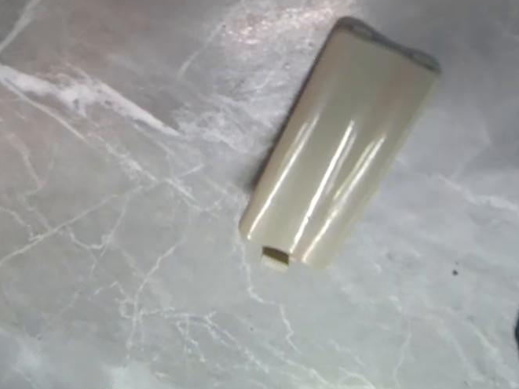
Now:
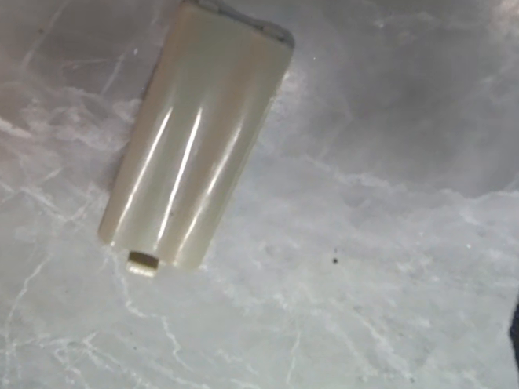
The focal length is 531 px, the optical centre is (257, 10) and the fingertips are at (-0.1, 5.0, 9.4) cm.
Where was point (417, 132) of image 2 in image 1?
out of view
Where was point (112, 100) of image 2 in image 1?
[258, 110]
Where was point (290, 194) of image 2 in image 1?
[418, 207]
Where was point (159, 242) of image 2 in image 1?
[296, 242]
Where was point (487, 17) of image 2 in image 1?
out of view
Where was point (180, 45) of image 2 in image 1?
[330, 66]
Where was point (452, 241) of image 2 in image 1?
out of view
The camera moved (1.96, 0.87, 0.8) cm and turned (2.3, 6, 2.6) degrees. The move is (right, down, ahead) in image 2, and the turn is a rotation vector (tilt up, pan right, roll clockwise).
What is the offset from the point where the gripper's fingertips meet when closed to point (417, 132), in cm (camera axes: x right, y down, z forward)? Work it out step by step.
In image 1: out of view, so can't triangulate
Estimated depth ≈ 11.0 cm
Right of the camera = (x - centre x) × depth / focal length = (417 - 257) × 11.0 / 531 = 3.3 cm
Down from the camera = (y - centre y) × depth / focal length = (132 - 10) × 11.0 / 531 = 2.5 cm
Offset = (right, down, depth) - fingertips = (3.3, 2.5, 11.0) - (-0.1, 5.0, 9.4) = (3.4, -2.5, 1.6) cm
Would closing now pinch that exact spot? no
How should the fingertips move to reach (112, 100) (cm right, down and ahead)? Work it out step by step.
In image 1: (258, 110)
Lens distortion: small
With the camera's turn undone = (258, 110) rotated by (-2.3, -6, -2.6) degrees = (207, 134)
Parallax in x = 207 - 112 = 95 px
Pixels from centre = 207 - 257 = -50 px
Depth = (focal length × move right - pixels from centre × move ahead) / parallax = (531 × 1.96 - (-50) × 0.8) / 95 = (1040.76 - (-40)) / 95 = 1080.76 / 95 = 11.4 cm
Right of the camera = (x - centre x) × depth / focal length = (112 - 257) × 11.4 / 531 = -3.1 cm
Down from the camera = (y - centre y) × depth / focal length = (100 - 10) × 11.4 / 531 = 1.9 cm
Offset = (right, down, depth) - fingertips = (-3.1, 1.9, 11.4) - (-0.1, 5.0, 9.4) = (-3.0, -3.1, 2.0) cm
Would closing now pinch that exact spot? no
